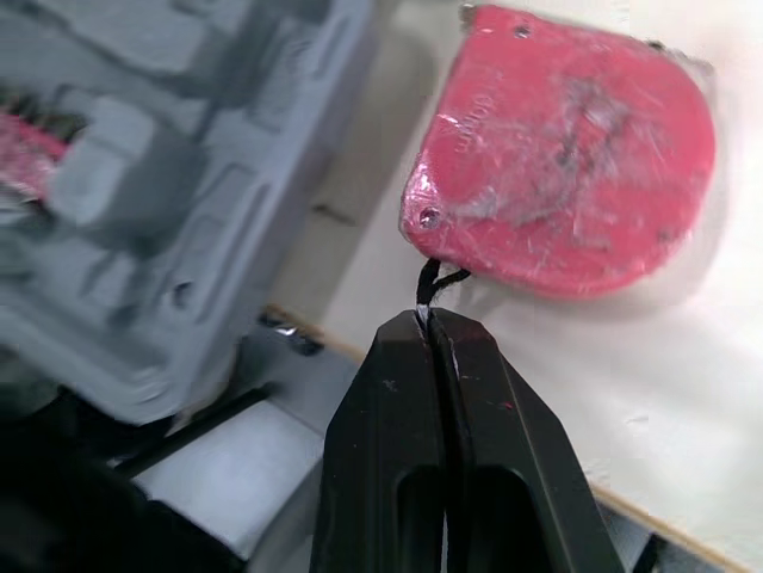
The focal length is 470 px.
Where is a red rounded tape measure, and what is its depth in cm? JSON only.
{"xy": [572, 180], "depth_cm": 9.2}
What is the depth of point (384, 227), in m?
0.113
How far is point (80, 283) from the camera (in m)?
0.125
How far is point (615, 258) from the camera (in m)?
0.090
